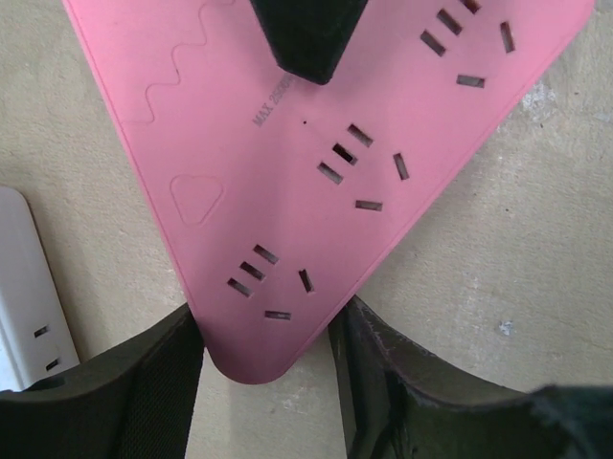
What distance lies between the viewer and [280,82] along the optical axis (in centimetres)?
10.3

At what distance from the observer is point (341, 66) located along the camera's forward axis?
10.3 centimetres

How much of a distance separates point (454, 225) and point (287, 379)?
8.5 centimetres

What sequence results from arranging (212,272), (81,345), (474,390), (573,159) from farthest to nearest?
(81,345) > (573,159) > (212,272) > (474,390)

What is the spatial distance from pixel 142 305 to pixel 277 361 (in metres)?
0.06

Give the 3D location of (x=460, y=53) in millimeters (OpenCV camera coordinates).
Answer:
(39, -45, 105)

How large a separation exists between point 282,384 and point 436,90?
117 millimetres

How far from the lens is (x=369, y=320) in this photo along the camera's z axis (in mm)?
113

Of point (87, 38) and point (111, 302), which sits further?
point (111, 302)

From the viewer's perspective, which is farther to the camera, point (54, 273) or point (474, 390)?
point (54, 273)

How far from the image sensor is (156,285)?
157mm

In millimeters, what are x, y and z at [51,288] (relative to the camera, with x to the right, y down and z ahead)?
(-98, 23, 154)

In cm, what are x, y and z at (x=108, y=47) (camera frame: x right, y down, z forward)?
(-4.9, -4.5, 9.9)

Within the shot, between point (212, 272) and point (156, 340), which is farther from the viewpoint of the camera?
point (212, 272)

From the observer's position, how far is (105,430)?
0.07m

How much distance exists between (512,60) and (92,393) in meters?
0.12

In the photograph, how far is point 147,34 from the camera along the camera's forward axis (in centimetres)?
9.9

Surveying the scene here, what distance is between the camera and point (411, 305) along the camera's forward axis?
151mm

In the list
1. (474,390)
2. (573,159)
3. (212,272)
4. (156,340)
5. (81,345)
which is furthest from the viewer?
(81,345)

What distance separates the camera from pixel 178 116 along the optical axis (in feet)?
0.34

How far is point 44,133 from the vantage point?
152mm

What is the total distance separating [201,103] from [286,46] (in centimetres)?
2.7
